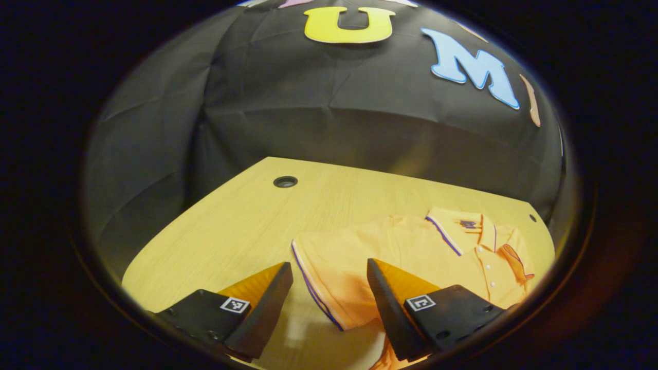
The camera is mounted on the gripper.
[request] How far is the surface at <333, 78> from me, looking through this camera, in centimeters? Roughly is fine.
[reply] ~36 cm.
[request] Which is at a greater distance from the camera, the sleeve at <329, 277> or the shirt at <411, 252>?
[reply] The shirt.
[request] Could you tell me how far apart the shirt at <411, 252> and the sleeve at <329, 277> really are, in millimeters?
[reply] ~114 mm.
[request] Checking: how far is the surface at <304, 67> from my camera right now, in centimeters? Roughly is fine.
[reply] ~36 cm.
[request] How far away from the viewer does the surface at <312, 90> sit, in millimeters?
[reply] ~398 mm.
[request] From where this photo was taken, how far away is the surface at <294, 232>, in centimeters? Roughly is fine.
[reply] ~22 cm.
